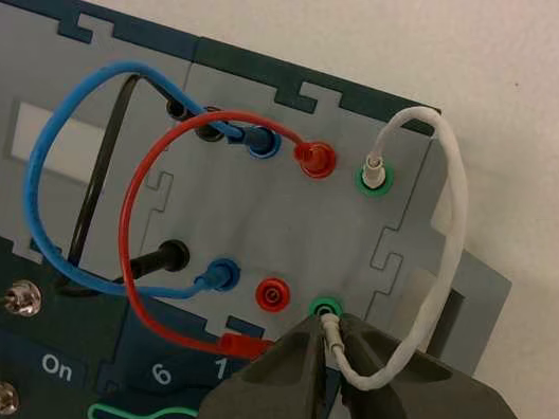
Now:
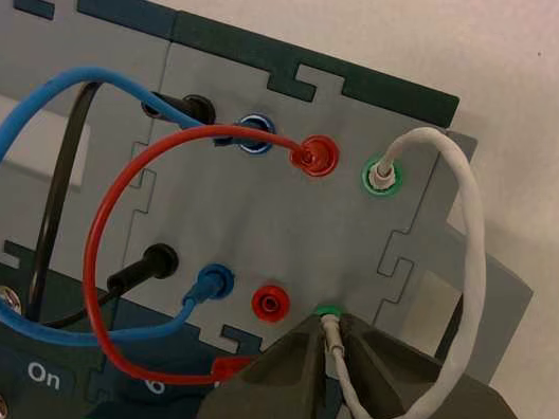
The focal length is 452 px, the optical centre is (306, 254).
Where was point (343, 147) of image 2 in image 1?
[340, 153]
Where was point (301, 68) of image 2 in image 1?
[304, 84]
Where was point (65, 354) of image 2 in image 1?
[79, 346]
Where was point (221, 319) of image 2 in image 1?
[227, 310]
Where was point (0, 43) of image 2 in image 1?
[42, 63]
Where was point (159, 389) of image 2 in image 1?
[166, 380]
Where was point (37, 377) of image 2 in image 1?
[50, 368]
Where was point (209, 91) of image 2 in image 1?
[223, 103]
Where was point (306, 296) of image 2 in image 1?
[305, 288]
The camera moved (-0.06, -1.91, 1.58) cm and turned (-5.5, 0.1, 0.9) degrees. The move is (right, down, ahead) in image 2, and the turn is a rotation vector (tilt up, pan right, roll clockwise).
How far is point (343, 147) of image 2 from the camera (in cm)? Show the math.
In image 1: (340, 153)
Lens distortion: small
With the camera's turn undone = (340, 153) rotated by (5.5, -0.1, -0.9) degrees = (338, 106)
Shift in y = 106 - 147 = -41 px
Pixels from centre = 106 - 254 = -148 px
Depth = (focal length · move down - pixels from centre · move ahead) / shift = (452 · (-1.91) - (-148) · 1.58) / (-41) = (-863.32 - (-233.84)) / (-41) = -629.48 / (-41) = 15.4 cm
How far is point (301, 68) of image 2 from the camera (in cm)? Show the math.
In image 1: (304, 84)
Lens distortion: small
With the camera's turn undone = (304, 84) rotated by (5.5, -0.1, -0.9) degrees = (300, 33)
Shift in y = 33 - 68 = -35 px
Pixels from centre = 33 - 254 = -221 px
Depth = (focal length · move down - pixels from centre · move ahead) / shift = (452 · (-1.91) - (-221) · 1.58) / (-35) = (-863.32 - (-349.18)) / (-35) = -514.14 / (-35) = 14.7 cm
